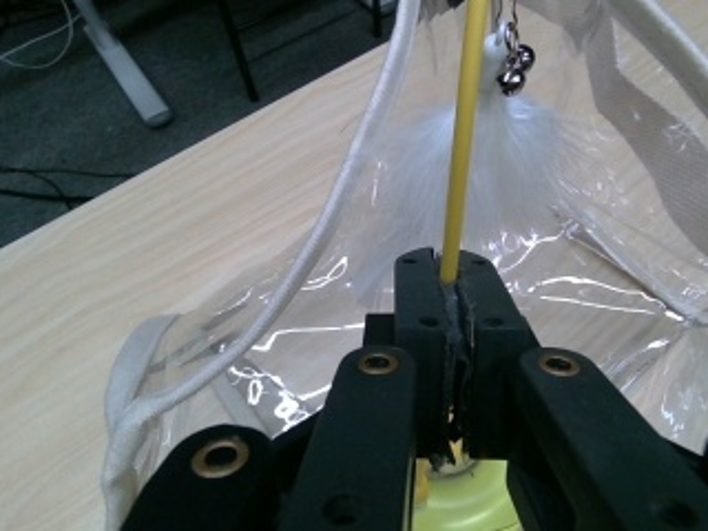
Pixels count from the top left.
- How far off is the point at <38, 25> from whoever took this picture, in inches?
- 65.0 in
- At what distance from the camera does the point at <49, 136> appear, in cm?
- 138.9 cm
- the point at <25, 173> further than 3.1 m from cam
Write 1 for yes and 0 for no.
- 0
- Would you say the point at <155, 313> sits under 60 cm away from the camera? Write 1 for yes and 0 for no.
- 1
